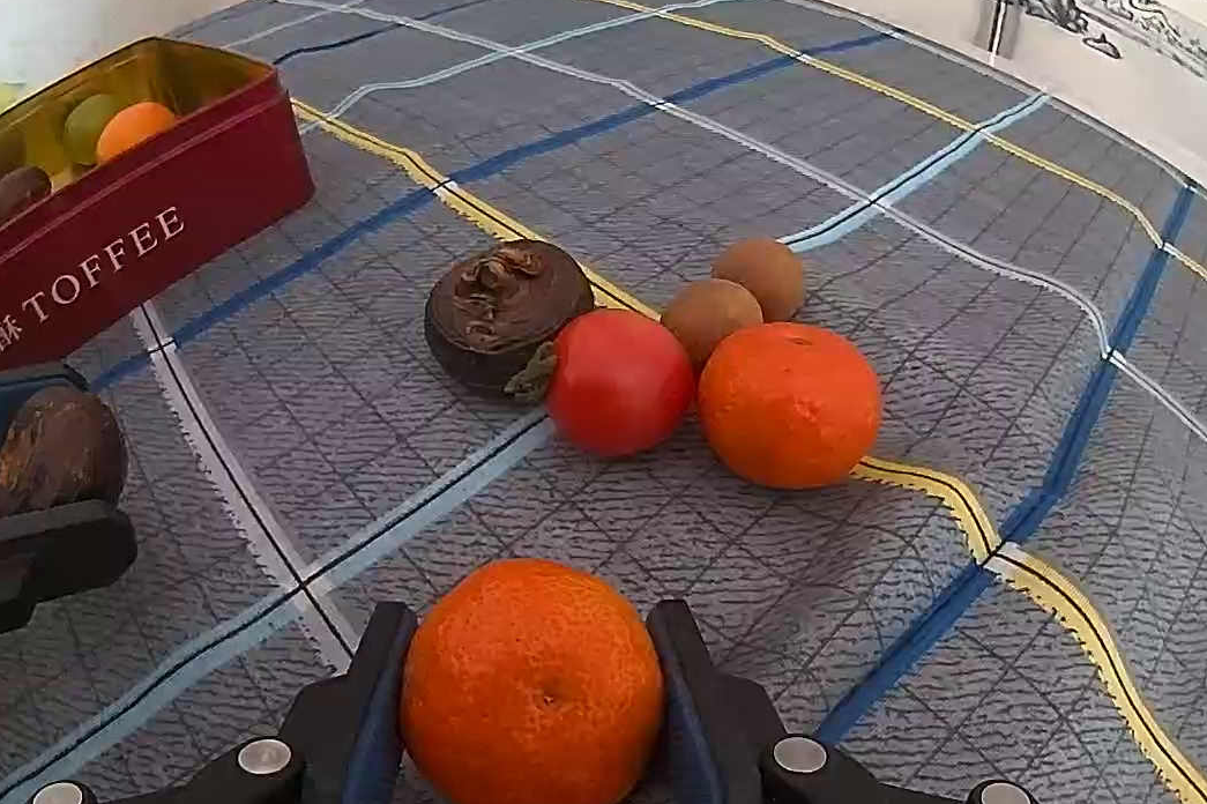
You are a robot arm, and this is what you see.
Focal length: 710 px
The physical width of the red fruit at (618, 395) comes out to 2.8 cm.
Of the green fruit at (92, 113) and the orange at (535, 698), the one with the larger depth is the green fruit.
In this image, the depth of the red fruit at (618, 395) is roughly 13.9 cm.
